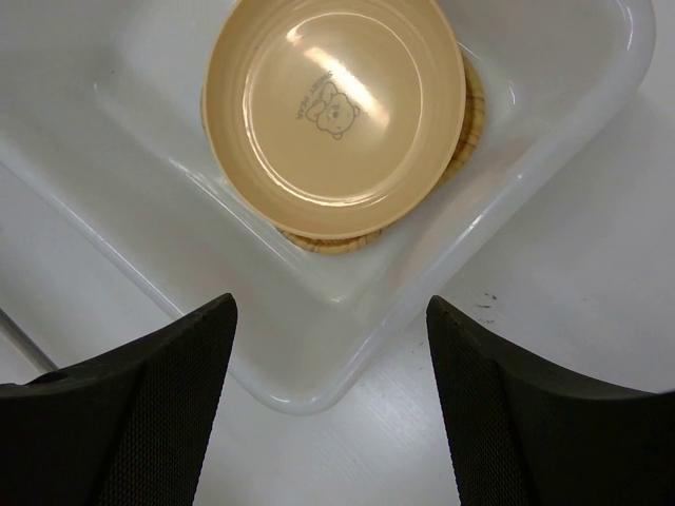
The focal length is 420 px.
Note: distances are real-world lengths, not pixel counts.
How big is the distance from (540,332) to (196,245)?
0.979 ft

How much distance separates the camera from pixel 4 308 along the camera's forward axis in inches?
18.79

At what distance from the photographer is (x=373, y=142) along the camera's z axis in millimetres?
319

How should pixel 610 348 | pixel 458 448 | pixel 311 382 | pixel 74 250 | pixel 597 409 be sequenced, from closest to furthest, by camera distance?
pixel 597 409, pixel 458 448, pixel 311 382, pixel 610 348, pixel 74 250

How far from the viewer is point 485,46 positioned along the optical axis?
0.30 metres

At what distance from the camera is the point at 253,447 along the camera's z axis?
1.445 ft

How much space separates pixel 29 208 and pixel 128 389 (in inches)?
18.95

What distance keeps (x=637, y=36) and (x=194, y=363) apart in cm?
23.5

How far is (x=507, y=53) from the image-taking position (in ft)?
0.97

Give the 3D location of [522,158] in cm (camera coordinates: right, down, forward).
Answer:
(9.3, -4.8, 21.8)

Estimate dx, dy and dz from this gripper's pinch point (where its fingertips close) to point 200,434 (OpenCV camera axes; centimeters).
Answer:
(-3.5, 3.2, -3.5)

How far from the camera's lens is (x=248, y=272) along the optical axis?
0.35m

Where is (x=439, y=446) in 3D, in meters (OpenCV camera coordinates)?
(0.088, 0.188, 0.394)

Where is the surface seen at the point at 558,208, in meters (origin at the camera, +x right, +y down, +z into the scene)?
(0.171, -0.034, 0.333)

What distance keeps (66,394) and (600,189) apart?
0.36 meters

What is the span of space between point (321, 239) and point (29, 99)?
0.870ft

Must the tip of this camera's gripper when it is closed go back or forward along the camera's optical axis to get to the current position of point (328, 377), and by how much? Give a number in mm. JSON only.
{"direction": "forward", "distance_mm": 114}

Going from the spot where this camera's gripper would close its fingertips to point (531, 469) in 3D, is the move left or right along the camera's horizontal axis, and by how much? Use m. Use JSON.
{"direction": "right", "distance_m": 0.035}

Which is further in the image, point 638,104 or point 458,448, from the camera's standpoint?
point 638,104

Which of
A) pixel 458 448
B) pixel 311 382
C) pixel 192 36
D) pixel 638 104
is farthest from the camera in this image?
pixel 192 36

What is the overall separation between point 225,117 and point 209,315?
0.26 meters

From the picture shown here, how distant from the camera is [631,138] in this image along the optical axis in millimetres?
313

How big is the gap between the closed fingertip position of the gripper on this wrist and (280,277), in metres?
0.23

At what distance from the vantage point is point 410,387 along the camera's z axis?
0.39 m

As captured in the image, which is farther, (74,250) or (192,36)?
(74,250)

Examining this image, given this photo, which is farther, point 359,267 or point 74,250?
point 74,250

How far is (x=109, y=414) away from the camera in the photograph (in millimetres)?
70
